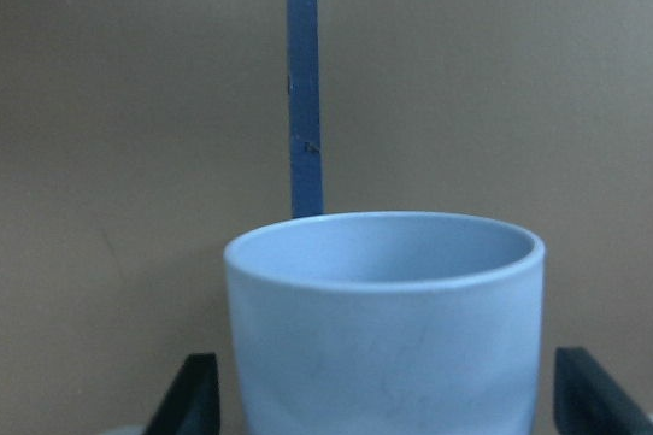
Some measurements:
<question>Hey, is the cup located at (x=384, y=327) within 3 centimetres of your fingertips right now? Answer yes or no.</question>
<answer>No.</answer>
